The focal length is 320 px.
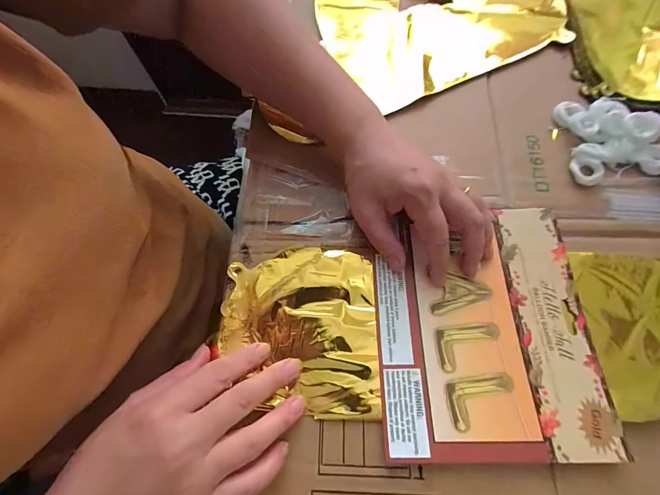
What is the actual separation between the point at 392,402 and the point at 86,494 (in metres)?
0.188

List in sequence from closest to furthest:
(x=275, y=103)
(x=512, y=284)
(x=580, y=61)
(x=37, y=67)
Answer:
(x=37, y=67) → (x=512, y=284) → (x=275, y=103) → (x=580, y=61)

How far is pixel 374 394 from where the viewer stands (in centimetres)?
23.7

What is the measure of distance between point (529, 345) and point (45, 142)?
34.0cm

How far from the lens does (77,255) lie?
18.3 centimetres

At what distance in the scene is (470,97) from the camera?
13.41 inches

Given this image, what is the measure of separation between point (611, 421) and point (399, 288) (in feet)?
0.560

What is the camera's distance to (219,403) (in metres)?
0.203

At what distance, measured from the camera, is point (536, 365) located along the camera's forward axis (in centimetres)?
24.1

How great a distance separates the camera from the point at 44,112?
0.547 feet

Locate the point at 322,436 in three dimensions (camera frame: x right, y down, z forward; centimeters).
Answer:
(-0.5, 13.7, 23.1)

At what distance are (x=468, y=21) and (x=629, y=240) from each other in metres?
0.295

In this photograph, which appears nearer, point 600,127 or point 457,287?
point 457,287

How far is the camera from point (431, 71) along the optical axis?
16.29 inches

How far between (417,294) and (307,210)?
125 millimetres

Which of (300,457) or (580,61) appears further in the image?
(580,61)

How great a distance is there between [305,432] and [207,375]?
0.084 metres

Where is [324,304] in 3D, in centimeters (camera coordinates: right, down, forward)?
(-0.5, 4.7, 26.3)

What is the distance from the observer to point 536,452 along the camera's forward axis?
0.712 feet

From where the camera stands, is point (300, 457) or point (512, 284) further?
point (512, 284)

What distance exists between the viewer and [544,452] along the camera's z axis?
0.217 m

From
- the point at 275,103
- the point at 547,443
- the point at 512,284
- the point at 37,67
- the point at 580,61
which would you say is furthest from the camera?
the point at 580,61

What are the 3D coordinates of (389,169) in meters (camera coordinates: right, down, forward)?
(0.046, -0.060, 0.244)
